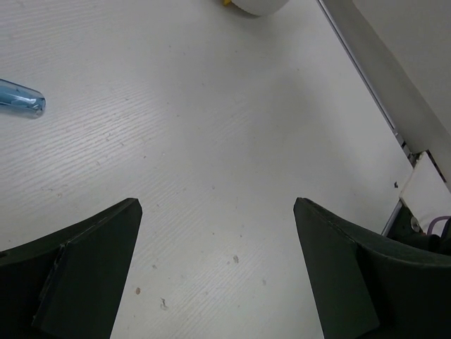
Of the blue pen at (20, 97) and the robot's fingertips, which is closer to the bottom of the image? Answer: the robot's fingertips
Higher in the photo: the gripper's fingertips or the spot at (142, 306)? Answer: the gripper's fingertips
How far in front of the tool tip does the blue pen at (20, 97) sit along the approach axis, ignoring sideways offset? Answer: 10.9 cm
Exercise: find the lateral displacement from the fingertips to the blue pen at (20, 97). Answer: 16.5 cm to the left
